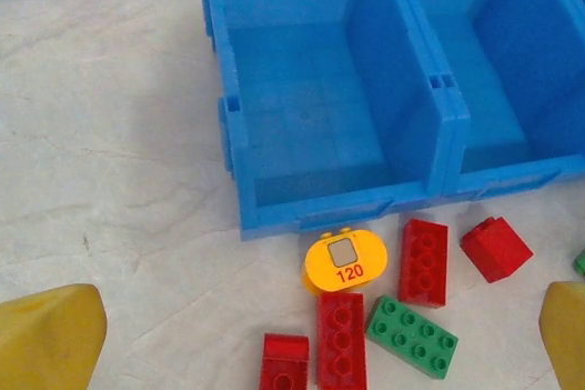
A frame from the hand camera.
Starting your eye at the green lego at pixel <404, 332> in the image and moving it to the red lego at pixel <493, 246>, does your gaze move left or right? Right.
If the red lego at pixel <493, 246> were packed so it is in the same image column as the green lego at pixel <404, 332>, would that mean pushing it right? No.
